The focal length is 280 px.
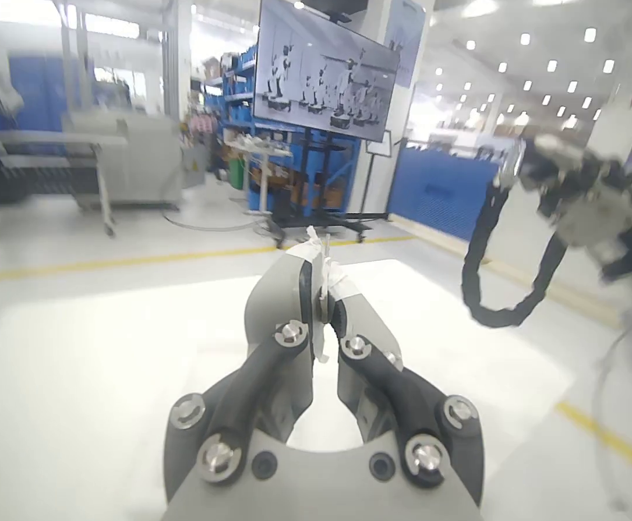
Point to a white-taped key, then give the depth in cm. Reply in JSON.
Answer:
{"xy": [324, 282], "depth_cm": 12.4}

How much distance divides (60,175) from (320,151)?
7.346 ft

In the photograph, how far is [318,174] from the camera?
3.083m

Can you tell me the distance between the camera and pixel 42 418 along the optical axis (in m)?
0.327

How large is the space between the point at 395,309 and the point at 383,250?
7.676 ft

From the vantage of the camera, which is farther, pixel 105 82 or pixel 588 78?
pixel 588 78

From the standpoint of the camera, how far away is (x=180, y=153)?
10.449ft

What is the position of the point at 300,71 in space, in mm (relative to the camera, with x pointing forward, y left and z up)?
(2292, 124, 1539)

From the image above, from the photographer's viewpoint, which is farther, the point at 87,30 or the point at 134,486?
the point at 87,30

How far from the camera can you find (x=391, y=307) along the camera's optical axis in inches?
27.45

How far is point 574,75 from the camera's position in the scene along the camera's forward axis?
12.131 ft

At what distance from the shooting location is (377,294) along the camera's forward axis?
74.3cm

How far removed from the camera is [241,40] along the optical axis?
190.38 inches

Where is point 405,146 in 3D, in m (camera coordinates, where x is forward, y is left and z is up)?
(3.669, -1.181, 1.503)

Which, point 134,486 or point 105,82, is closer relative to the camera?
point 134,486

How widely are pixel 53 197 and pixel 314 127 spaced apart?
120.53 inches

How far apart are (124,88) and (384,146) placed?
292.4cm

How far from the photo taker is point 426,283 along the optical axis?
0.851 meters
